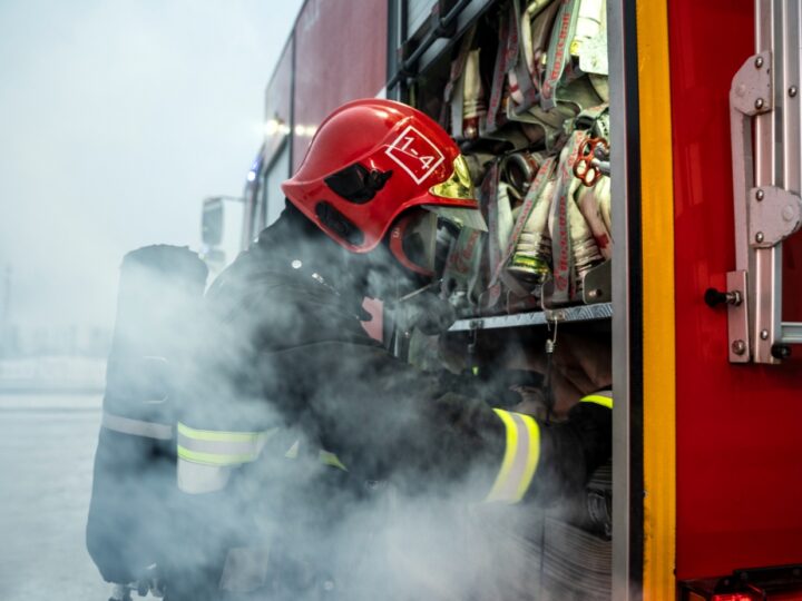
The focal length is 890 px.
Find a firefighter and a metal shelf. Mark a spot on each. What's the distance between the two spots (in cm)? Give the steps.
Firefighter: pixel (338, 380), depth ≈ 121.9 cm
Metal shelf: pixel (536, 317), depth ≈ 156.5 cm
Gap across the image ≈ 33.5 cm
Depth gap = 156.5 - 121.9 = 34.6 cm
Total distance = √(gap across the image² + depth gap²) = √(33.5² + 34.6²) = 48.2 cm
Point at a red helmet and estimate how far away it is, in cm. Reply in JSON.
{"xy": [380, 171], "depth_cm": 149.3}
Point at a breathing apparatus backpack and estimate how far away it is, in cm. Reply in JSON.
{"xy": [143, 415], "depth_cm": 141.3}
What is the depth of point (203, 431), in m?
1.288
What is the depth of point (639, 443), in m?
1.082
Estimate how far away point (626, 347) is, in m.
1.089
